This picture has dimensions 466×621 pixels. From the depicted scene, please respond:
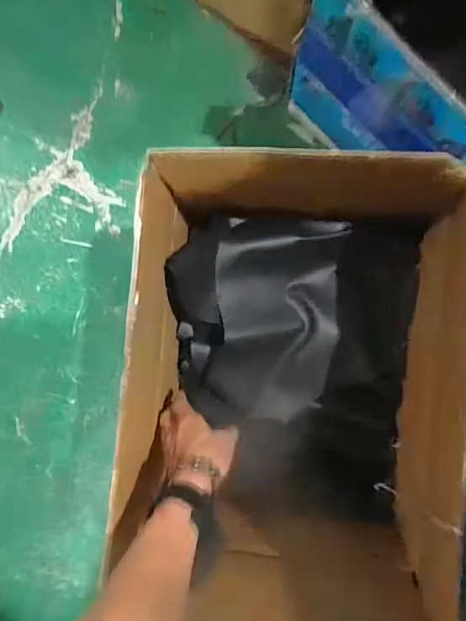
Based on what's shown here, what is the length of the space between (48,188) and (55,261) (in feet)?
0.382

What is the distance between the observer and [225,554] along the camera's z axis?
0.570m

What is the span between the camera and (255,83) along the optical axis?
71.6 centimetres

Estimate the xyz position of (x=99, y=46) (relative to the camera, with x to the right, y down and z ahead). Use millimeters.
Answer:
(-208, -411, 731)

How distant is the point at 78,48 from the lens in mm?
730

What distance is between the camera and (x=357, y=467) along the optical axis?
2.023 feet

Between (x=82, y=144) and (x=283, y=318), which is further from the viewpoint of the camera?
(x=82, y=144)

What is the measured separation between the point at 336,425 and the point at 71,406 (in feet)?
1.404

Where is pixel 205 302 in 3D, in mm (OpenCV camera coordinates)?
(-34, -10, 587)

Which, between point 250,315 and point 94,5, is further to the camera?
point 94,5

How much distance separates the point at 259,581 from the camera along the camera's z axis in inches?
21.99

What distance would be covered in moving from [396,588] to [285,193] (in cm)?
48.9

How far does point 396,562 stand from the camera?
55.5cm

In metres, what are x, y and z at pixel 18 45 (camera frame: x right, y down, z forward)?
(-0.332, -0.410, 0.727)

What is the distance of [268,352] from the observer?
62.4 cm

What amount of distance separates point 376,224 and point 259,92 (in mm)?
293

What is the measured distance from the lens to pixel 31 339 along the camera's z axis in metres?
0.756

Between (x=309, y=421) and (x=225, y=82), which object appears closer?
(x=309, y=421)

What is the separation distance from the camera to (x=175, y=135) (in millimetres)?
798

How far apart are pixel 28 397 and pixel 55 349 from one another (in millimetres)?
93

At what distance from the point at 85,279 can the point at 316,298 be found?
0.378 m
